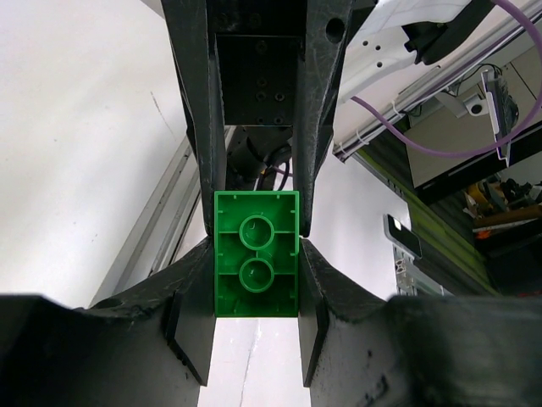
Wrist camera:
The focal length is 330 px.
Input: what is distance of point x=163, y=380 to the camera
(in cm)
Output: 7.0 centimeters.
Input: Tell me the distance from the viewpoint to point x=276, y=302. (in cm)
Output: 13.0 centimeters.
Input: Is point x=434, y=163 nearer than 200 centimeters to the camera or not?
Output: No.
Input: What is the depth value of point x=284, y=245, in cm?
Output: 13.0 centimeters.
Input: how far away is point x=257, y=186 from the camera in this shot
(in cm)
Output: 61.0 centimeters.
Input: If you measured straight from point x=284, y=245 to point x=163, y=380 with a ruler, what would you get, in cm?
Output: 7.0 centimeters.
